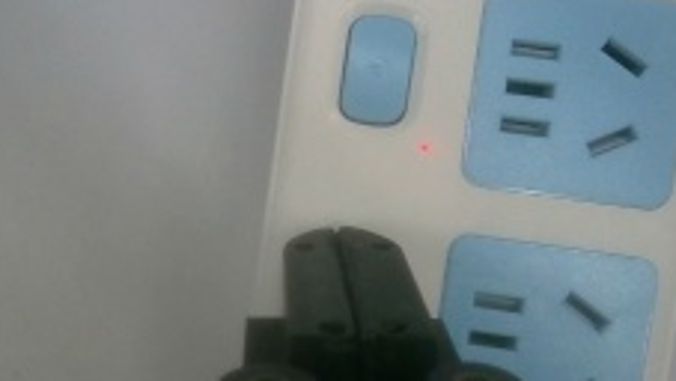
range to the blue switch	4 in
